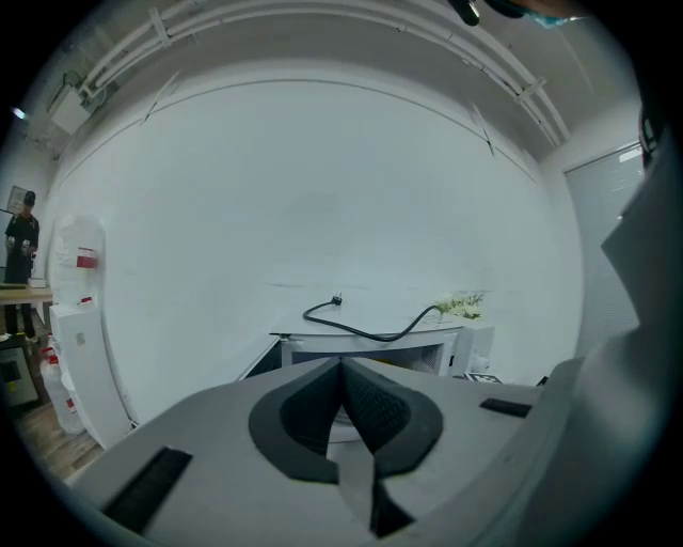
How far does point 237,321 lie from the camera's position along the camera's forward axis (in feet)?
1.709

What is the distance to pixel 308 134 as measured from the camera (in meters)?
0.589

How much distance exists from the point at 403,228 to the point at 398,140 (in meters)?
0.486

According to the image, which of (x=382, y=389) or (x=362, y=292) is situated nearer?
(x=382, y=389)

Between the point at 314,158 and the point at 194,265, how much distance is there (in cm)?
65.4

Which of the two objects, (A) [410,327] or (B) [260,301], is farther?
(B) [260,301]

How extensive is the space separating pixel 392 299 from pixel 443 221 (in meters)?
0.447

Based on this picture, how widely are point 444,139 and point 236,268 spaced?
1291 millimetres

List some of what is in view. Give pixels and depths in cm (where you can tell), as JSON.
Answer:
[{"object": "microwave", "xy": [374, 346], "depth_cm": 26.5}, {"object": "person", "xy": [21, 230]}]

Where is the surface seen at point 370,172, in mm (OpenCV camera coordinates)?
(122, -436, 621)

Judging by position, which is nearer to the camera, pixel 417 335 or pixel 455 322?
pixel 417 335

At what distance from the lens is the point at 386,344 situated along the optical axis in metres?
0.267

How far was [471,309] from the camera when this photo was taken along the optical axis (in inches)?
21.91

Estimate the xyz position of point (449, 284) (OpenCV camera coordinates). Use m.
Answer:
(0.484, 0.048, 0.649)

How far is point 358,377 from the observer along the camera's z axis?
0.084 metres

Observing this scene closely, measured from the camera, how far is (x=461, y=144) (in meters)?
0.725

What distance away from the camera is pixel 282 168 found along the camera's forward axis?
56.8 cm

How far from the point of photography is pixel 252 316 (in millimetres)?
529
